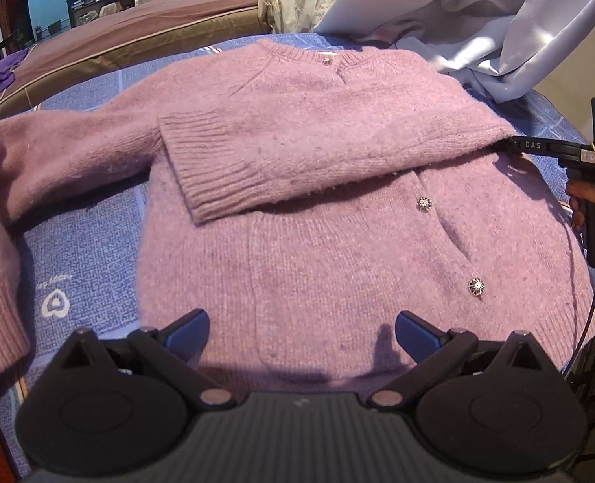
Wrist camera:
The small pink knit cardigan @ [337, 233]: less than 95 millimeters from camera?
No.
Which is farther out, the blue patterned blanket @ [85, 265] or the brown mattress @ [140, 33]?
The brown mattress is further.
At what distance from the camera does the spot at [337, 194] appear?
It's roughly 230 millimeters from the lens.
